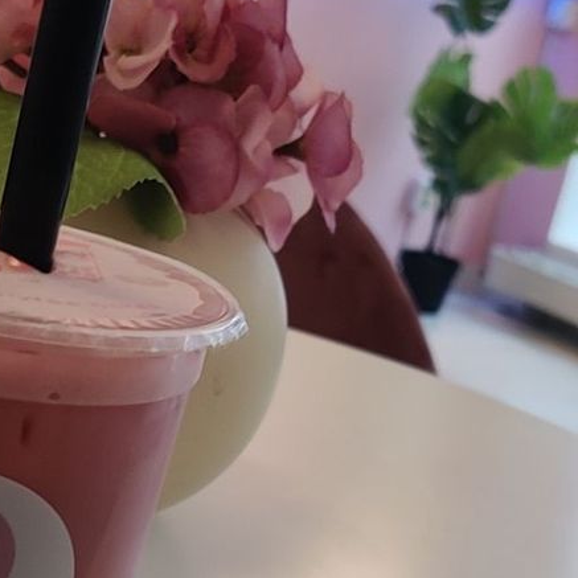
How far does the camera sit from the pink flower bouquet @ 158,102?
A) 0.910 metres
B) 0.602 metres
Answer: B
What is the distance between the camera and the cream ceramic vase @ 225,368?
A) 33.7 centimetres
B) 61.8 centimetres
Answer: B
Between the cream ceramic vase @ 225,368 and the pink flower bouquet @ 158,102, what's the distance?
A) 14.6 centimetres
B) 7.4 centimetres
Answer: B
